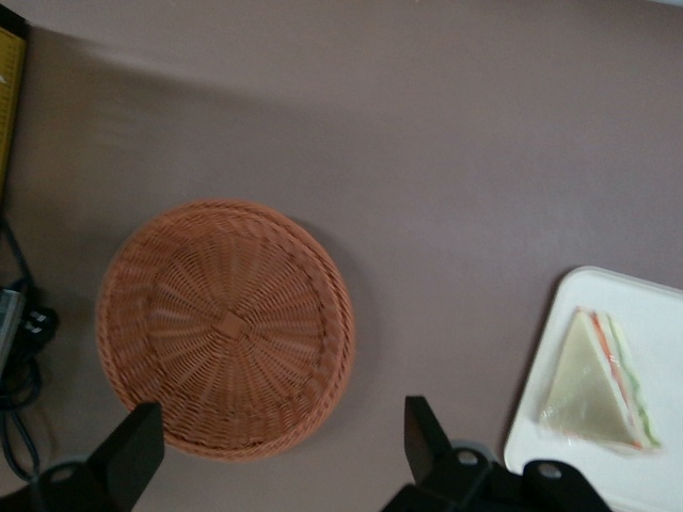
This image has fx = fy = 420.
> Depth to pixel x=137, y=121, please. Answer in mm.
498 mm
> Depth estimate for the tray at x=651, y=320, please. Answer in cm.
47.1 cm
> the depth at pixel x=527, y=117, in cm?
46.6 cm
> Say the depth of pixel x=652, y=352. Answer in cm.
47.4 cm
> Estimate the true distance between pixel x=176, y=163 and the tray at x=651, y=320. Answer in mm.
586 mm
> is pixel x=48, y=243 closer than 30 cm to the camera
no
